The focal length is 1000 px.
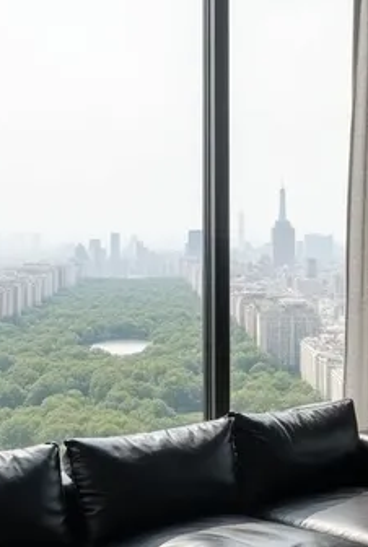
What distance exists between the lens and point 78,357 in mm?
3779

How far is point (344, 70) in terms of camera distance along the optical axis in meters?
4.81

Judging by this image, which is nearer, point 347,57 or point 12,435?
point 12,435

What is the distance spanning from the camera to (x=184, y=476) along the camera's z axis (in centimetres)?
350

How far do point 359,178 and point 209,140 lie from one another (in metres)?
0.83

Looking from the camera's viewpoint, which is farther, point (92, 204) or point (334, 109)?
point (334, 109)

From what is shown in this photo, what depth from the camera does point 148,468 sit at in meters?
3.41

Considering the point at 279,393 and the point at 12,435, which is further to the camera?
the point at 279,393

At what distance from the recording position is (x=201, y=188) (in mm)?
4212

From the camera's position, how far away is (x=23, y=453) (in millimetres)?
3179

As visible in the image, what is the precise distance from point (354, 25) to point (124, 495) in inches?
100

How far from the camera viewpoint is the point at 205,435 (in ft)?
12.0

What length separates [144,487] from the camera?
3.36m

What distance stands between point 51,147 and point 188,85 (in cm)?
77

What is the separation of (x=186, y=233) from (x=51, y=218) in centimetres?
68

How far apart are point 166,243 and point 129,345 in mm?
455

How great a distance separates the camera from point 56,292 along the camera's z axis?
12.2ft

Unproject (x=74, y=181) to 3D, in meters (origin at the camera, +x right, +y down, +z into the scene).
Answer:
(-0.42, -0.35, 3.77)

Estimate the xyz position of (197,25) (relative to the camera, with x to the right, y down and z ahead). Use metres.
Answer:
(0.06, -1.05, 4.20)

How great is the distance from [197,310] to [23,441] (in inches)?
38.3

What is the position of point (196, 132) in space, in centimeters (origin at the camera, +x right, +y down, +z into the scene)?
(5, -59, 419)
